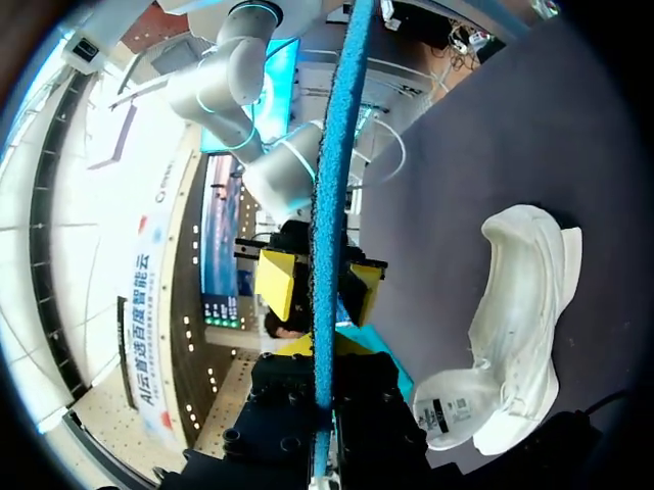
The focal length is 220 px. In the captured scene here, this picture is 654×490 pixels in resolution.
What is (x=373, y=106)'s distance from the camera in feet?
8.37

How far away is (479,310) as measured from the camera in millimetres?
161

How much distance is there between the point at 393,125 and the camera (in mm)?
2309

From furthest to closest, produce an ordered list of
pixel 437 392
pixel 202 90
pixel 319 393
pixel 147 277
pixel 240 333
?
pixel 240 333 → pixel 147 277 → pixel 202 90 → pixel 437 392 → pixel 319 393

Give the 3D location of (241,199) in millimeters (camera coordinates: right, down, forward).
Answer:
(-2700, -1632, 6496)

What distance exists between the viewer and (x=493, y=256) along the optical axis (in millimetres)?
164

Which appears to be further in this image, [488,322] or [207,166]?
[207,166]

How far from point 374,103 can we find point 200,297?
7.60 meters

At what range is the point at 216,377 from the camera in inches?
240.69

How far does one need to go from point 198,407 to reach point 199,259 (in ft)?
17.36

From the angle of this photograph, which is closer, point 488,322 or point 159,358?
point 488,322

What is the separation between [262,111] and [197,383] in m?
7.86

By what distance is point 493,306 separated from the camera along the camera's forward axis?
0.517 ft

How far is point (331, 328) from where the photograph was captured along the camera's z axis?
64mm

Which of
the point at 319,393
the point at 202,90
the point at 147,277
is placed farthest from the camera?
the point at 147,277

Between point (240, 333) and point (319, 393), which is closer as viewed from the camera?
point (319, 393)

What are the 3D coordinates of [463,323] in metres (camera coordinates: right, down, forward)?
(0.229, 0.121, 0.292)

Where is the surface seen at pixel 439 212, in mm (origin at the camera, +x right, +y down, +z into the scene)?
(231, -75, 388)

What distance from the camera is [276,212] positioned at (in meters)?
0.34

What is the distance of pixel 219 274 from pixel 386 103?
268.50 inches

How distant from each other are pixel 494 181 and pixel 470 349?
0.858ft

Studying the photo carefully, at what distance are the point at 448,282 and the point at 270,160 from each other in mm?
371

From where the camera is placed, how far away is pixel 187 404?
14.845 feet
